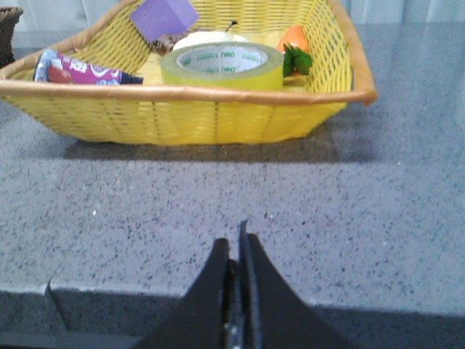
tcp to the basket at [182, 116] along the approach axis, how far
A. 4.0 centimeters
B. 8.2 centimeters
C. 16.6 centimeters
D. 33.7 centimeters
C
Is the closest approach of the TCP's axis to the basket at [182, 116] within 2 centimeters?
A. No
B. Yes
A
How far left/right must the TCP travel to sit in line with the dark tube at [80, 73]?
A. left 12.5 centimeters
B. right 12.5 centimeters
A
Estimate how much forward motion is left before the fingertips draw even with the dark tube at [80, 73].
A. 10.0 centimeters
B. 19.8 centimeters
B
